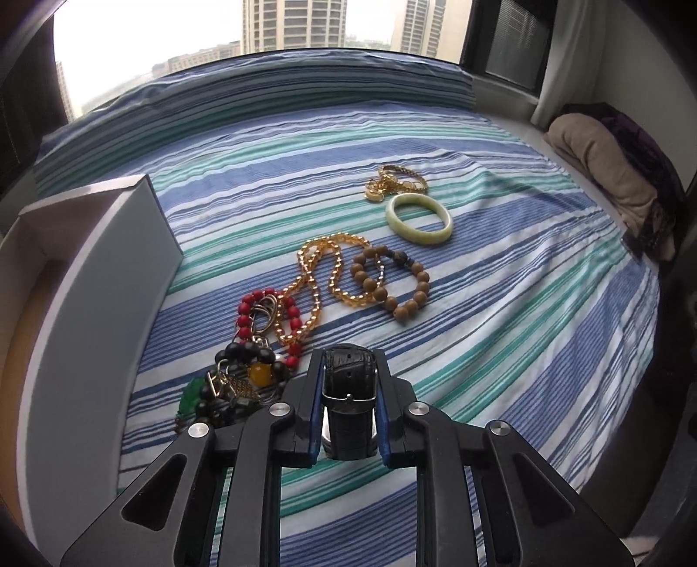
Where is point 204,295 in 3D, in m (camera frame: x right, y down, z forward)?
(-0.127, 0.007, 0.217)

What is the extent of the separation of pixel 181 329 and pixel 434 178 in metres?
0.36

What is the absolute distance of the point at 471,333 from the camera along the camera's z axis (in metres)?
0.21

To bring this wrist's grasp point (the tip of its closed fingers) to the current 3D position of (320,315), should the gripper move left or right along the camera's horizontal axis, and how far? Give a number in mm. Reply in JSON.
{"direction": "left", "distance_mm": 21}

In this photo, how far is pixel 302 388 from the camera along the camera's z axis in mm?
95

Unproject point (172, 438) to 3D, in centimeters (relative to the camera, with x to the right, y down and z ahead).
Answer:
(-12.8, 11.0, 14.5)

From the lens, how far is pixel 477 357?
20.0 cm

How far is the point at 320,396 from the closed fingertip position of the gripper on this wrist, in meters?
0.04

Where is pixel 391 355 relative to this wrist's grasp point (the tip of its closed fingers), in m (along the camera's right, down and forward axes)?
(0.035, 0.016, 0.069)

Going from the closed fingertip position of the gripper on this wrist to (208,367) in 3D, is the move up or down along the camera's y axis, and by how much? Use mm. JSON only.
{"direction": "down", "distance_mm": 26}

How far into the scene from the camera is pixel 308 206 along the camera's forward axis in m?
0.29

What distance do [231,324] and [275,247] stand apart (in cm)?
8.9

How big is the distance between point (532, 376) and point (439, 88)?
751 mm

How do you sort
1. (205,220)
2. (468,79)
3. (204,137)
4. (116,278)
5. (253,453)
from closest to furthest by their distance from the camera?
(253,453)
(116,278)
(205,220)
(204,137)
(468,79)

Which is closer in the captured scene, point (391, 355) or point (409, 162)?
point (391, 355)

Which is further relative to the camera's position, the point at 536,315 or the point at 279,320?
the point at 536,315

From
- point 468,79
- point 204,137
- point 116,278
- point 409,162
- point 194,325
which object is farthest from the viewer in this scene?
point 468,79

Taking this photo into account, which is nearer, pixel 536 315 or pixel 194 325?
pixel 194 325

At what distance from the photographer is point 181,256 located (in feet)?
0.77

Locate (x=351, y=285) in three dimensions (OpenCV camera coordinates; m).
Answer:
(0.005, -0.003, 0.235)

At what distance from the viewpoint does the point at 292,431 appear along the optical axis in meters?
0.07

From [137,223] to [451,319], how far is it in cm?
27.4

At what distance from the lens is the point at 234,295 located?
220mm

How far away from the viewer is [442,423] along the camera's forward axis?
0.07m

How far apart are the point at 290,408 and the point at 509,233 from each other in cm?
33.1

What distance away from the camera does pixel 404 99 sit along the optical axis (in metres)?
0.56

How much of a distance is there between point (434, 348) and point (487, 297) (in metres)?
0.08
